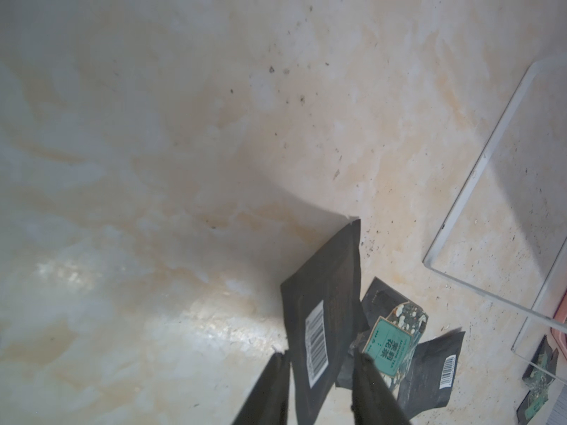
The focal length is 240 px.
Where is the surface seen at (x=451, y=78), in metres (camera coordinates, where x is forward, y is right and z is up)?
(0.161, 0.121, 0.090)

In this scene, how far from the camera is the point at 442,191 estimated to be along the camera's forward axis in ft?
0.587

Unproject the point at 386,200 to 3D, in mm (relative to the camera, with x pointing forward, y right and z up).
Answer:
(158, 72, 7)

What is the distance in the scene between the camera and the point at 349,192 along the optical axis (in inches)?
5.75

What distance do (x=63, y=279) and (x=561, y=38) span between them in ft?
1.349

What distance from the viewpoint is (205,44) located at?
107mm

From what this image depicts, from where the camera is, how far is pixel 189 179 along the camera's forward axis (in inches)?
4.46

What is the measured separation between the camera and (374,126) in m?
0.145

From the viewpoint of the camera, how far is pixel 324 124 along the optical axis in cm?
13.2

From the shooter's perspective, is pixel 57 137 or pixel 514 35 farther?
pixel 514 35

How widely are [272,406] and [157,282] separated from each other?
77mm

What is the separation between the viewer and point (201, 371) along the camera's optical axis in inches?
5.12

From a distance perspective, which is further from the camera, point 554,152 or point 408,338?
point 554,152

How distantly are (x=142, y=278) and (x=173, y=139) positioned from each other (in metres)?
0.059

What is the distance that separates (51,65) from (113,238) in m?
0.058

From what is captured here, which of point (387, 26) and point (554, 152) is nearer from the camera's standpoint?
point (387, 26)

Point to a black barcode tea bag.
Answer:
[320,305]

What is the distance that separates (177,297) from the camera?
120 mm
